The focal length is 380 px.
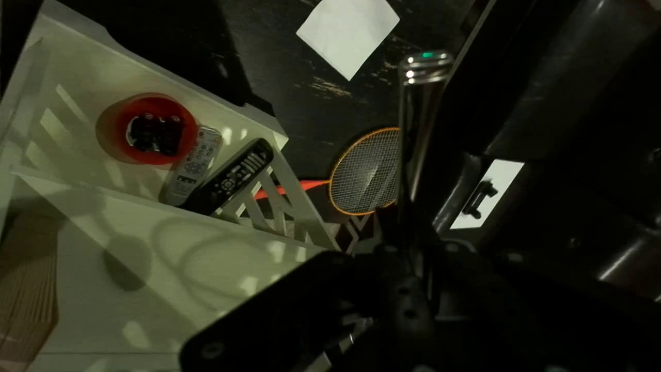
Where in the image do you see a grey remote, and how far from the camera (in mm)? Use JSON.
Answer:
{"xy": [193, 165], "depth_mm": 680}

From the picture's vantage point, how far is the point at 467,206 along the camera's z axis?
4.358 ft

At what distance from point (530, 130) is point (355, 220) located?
0.755 metres

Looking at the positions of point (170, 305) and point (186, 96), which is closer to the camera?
point (170, 305)

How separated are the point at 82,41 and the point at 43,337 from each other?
0.421 meters

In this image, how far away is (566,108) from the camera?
126.6 centimetres

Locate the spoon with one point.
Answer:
[418,119]

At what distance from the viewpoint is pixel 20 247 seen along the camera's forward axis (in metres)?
0.291

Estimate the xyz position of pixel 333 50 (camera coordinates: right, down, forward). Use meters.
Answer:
(0.001, -0.282, 0.778)

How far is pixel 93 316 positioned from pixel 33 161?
33.1 centimetres

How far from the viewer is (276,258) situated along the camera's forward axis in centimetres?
47.9

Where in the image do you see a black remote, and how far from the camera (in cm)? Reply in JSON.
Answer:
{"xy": [231, 177], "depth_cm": 72.1}

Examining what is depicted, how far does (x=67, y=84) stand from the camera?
0.543m

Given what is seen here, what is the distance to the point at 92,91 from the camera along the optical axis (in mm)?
560

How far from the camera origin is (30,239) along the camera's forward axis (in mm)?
301

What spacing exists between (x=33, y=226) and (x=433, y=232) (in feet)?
1.087

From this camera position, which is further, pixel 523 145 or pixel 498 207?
pixel 498 207

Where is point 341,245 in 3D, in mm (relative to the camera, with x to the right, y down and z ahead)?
(35, 257, 1713)

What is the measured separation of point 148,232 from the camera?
375mm

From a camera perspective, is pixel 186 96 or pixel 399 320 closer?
pixel 399 320
